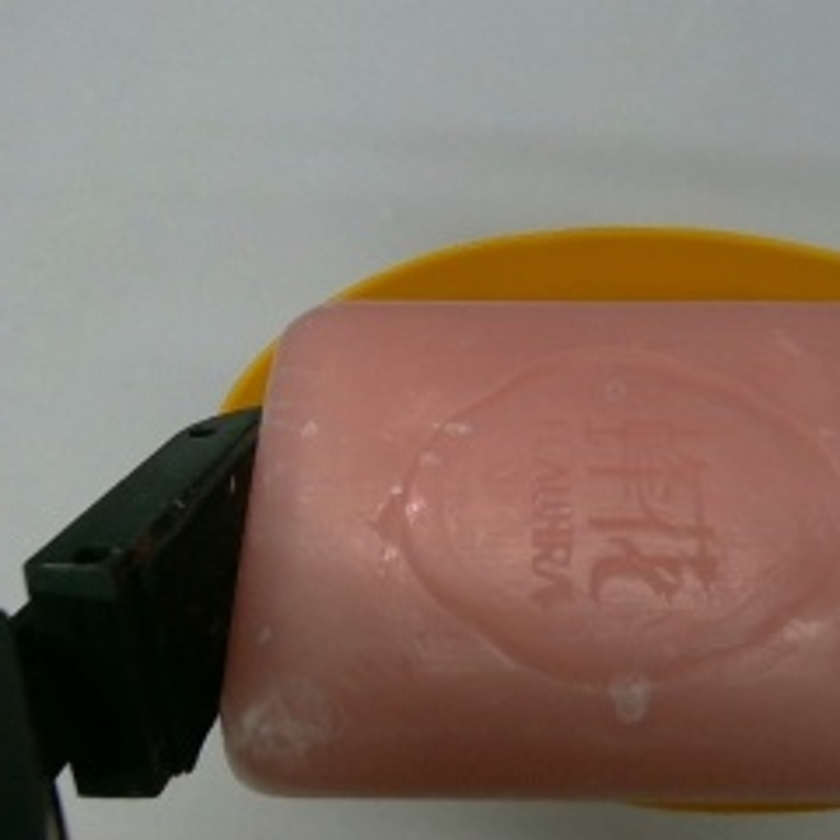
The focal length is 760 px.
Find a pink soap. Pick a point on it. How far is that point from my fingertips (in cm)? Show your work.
Where the fingertips would meet: at (587, 463), depth: about 11.2 cm
Pink soap: at (617, 586), depth: about 7.0 cm
Ahead = object depth - fingertip depth = 7.0 - 11.2 = -4.2 cm
Right of the fingertips: about 0.0 cm
Down from the fingertips: about 0.9 cm
Total distance = sqrt(ahead^2 + right^2 + down^2) = sqrt((-4.2)^2 + 0.0^2 + 0.9^2) = 4.3 cm
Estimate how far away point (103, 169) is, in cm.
20.0
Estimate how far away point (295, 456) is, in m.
0.078
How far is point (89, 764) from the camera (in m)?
0.068
